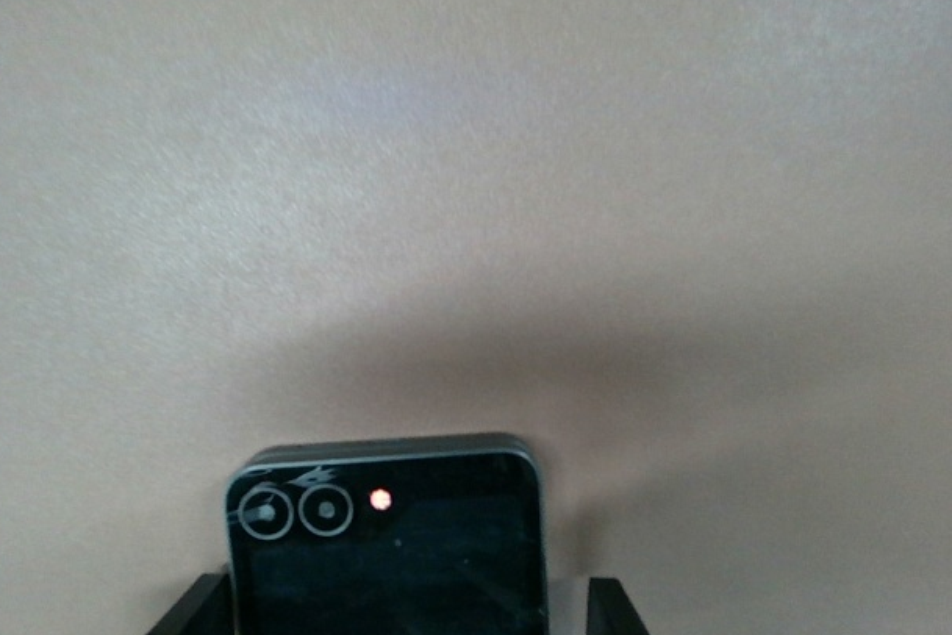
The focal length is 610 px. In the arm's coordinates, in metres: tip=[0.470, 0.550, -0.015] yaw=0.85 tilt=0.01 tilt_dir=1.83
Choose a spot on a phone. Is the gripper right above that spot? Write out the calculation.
Phone: pixel (391, 559)
Where the gripper would land: (415, 593)
Error right in the picture ≈ -0.004 m
Error up in the picture ≈ 0.019 m
Picture right, in the arm's axes = (cos(yaw), sin(yaw)) = (cos(0.85), sin(0.85)) = (0.660, 0.751)
Picture up, in the arm's axes = (-sin(yaw), cos(yaw)) = (-0.751, 0.660)
Move = error right × picture right + error up × picture up = -0.004 × (0.660, 0.751) + 0.019 × (-0.751, 0.660) = (-0.017, 0.010) m
New position = tip + move = (0.470, 0.550) + (-0.017, 0.010) = (0.453, 0.560) m
Distance to move = √((-0.017)² + 0.010²) = 0.01972 m
Lined up (within 0.02 m)? 0.01972 < 0.02, so yes
